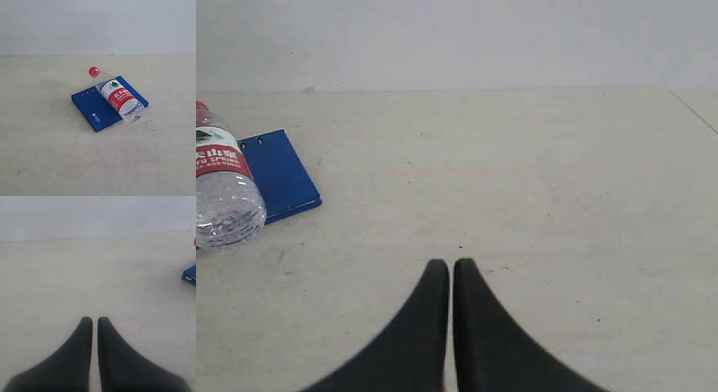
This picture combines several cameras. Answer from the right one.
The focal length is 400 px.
Q: How far in the gripper's pointing direction does the bottle near (221,183) lie beyond the fingertips?
[a] 16.8 in [b] 2.2 in [c] 8.5 in [d] 4.3 in
A: [c] 8.5 in
Q: Is the bottle near (221,183) left or right of the gripper, and by how much?
[a] right 7.6 in [b] left 7.6 in
A: [b] left 7.6 in
